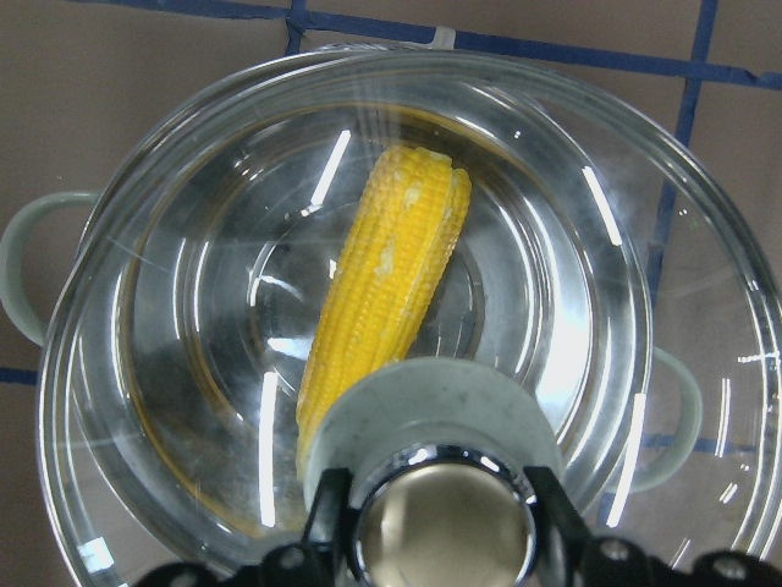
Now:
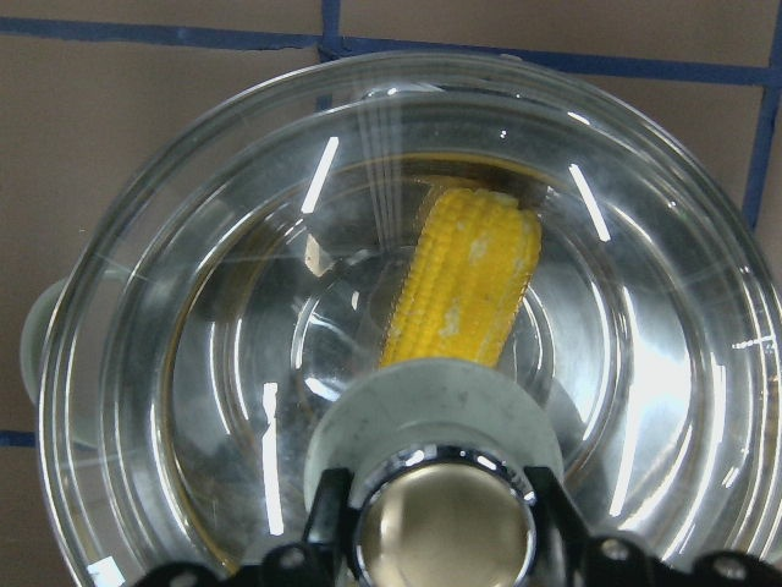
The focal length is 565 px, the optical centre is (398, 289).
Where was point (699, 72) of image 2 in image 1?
[628, 62]
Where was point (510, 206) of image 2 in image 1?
[443, 161]
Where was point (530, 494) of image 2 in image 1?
moved
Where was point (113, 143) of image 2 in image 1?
[92, 98]
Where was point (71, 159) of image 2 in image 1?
[52, 111]
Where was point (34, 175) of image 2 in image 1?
[17, 124]
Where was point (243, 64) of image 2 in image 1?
[216, 31]
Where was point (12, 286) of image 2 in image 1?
out of view
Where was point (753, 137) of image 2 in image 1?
[675, 123]
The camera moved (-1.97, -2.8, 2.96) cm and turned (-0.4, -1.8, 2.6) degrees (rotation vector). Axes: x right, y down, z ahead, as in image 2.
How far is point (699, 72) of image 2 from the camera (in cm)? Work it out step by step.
Match in image 1: (628, 62)
Lens distortion: small
Without the rotation = (628, 62) rotated by (0.4, 1.8, -2.6) degrees = (639, 44)
Shift in x = 639 - 699 = -60 px
Pixels from centre = 639 - 398 = 241 px
Depth = (focal length · move right - pixels from centre · move ahead) / shift = (565 · (-1.97) - 241 · 2.96) / (-60) = (-1113.05 - 713.36) / (-60) = -1826.41 / (-60) = 30.4 cm
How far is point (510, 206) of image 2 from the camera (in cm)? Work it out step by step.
Match in image 1: (443, 161)
Lens distortion: small
Without the rotation = (443, 161) rotated by (0.4, 1.8, -2.6) degrees = (455, 154)
Shift in x = 455 - 510 = -55 px
Pixels from centre = 455 - 398 = 57 px
Depth = (focal length · move right - pixels from centre · move ahead) / shift = (565 · (-1.97) - 57 · 2.96) / (-55) = (-1113.05 - 168.72) / (-55) = -1281.77 / (-55) = 23.3 cm
